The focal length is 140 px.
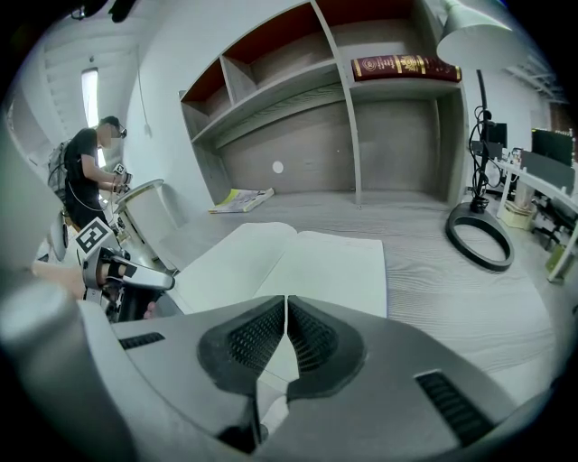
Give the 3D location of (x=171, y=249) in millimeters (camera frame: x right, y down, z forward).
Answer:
(-376, 65, 359)

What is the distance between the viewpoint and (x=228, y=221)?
43.6cm

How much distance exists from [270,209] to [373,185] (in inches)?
13.72

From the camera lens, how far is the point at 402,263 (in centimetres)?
15.3

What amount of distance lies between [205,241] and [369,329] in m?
0.398

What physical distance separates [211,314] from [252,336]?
1.05 inches

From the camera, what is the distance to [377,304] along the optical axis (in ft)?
0.391

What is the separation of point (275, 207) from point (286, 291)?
32.1cm

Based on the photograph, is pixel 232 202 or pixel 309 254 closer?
pixel 309 254

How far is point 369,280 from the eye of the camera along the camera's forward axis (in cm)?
14.7

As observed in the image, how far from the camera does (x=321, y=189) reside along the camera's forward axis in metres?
0.492

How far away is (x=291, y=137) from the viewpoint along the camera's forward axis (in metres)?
0.433

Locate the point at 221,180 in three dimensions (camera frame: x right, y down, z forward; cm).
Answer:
(-34.2, -25.3, 64.0)

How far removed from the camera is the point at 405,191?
340mm

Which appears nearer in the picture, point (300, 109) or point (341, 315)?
point (341, 315)

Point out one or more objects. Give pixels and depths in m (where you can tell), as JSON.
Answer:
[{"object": "person", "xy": [90, 171]}, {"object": "notebook", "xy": [289, 256], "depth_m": 0.220}, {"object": "red book", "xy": [404, 64]}]

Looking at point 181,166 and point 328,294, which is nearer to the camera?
point 328,294

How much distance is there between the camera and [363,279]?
151 mm
